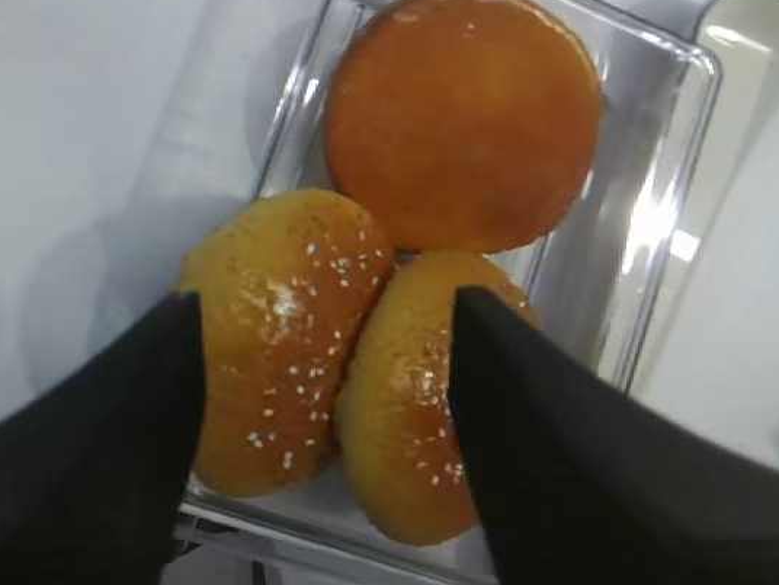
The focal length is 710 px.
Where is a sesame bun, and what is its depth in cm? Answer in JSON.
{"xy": [401, 459], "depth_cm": 19.6}
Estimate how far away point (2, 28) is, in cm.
25.0
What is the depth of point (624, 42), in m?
0.288
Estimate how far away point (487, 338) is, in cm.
9.9
